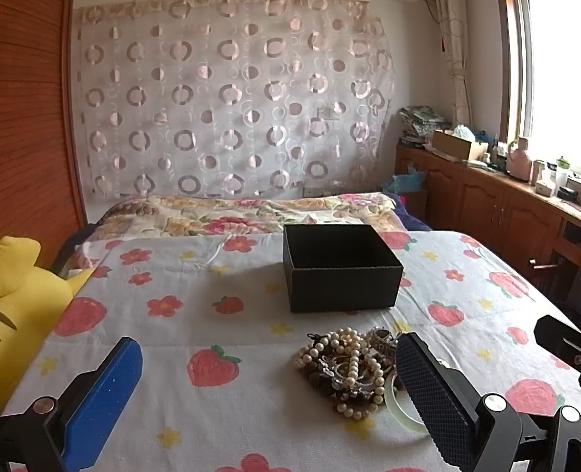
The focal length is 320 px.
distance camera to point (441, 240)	55.0 cm.
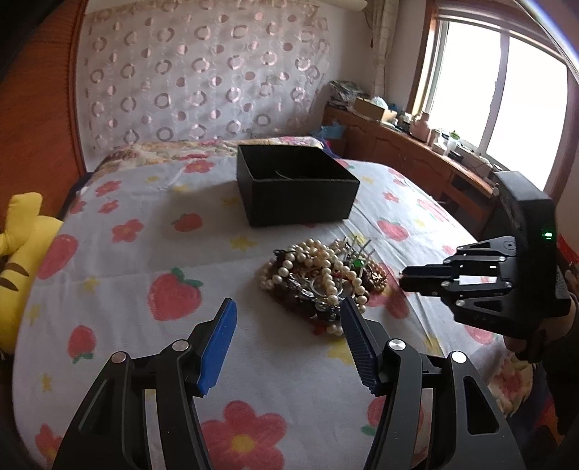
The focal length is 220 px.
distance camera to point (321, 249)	19.4 cm.
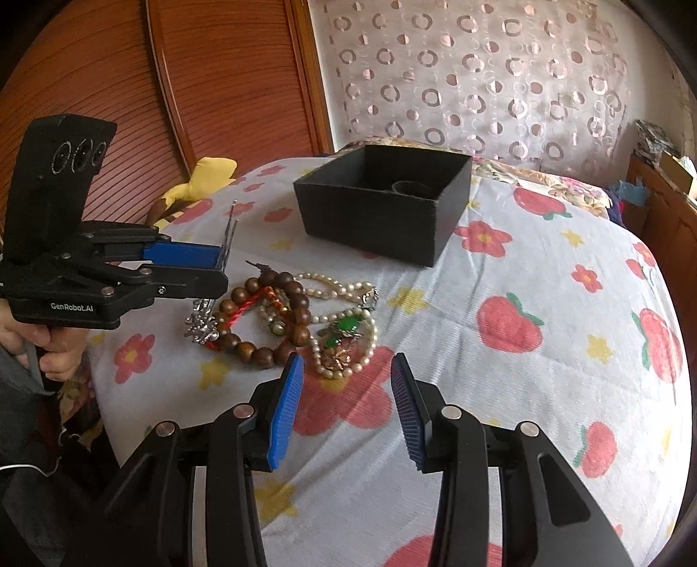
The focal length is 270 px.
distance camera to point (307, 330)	16.0 cm.
